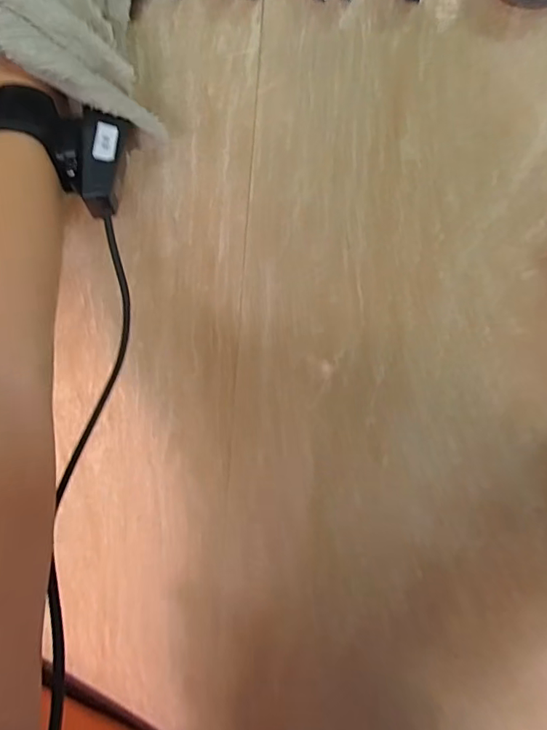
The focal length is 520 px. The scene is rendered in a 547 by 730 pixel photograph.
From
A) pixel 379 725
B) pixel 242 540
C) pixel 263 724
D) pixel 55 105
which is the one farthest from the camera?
pixel 263 724

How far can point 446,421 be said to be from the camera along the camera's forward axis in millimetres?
447

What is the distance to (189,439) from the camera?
22.23 inches

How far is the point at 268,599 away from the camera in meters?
0.667

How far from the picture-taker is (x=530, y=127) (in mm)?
303

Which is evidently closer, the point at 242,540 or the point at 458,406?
the point at 458,406

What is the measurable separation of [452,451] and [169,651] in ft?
1.898

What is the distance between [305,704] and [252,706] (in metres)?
0.098

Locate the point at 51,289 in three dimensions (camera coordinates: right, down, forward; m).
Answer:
(-0.124, -0.042, 0.272)

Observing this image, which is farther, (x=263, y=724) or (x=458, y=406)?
(x=263, y=724)

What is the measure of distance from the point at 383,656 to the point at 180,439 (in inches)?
12.73

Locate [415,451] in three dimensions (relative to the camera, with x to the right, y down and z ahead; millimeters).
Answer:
(112, 65, 473)

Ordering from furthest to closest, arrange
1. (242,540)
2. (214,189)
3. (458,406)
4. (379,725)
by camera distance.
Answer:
(379,725), (242,540), (458,406), (214,189)

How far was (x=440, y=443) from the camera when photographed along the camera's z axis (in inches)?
18.16

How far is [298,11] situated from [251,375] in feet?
0.994

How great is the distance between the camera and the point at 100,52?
0.269 m

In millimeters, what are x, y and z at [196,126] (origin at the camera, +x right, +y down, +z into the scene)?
(-57, -180, 360)

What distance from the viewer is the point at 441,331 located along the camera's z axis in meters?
0.400

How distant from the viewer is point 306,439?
0.514 m

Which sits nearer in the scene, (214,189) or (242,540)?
(214,189)

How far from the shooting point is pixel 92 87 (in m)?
0.274

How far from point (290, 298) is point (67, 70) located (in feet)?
0.789

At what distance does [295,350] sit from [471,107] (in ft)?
0.744
